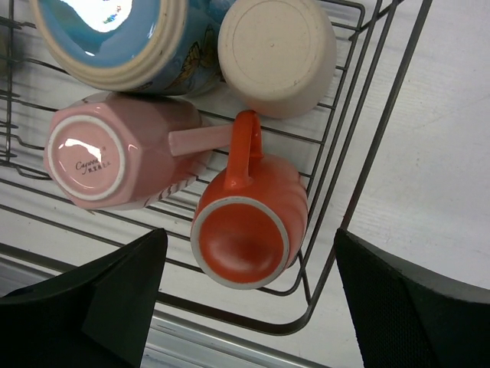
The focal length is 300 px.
Operator: Would pushing the pink mug at [121, 151] to the left, as seen from the camera, move it toward the orange mug at [249, 224]?
Options: no | yes
Robot: no
Operator: When shrinking the frame from the right edge only, which survives the crop longest, the orange mug at [249, 224] or the pink mug at [121, 151]?
Options: the pink mug | the orange mug
Robot: the pink mug
